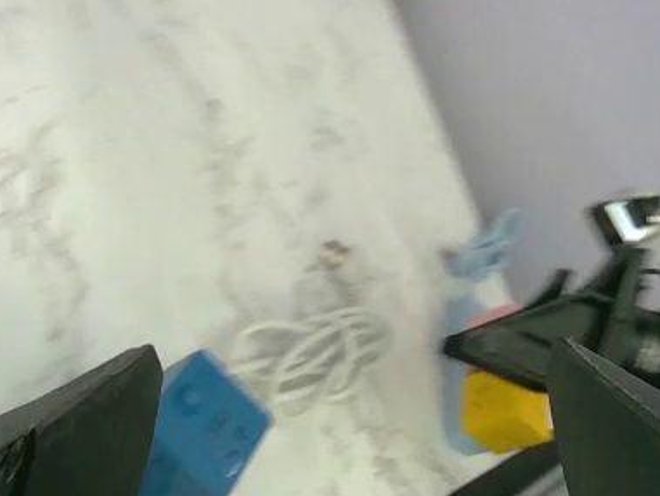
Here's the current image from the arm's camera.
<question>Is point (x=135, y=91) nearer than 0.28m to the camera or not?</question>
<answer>no</answer>
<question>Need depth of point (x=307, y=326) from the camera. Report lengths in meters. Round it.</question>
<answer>0.53m</answer>
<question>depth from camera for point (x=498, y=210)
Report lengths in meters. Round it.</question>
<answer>0.94m</answer>
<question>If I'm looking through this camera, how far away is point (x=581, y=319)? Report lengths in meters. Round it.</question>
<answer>0.42m</answer>
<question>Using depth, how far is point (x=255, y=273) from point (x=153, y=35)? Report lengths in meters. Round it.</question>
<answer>0.21m</answer>
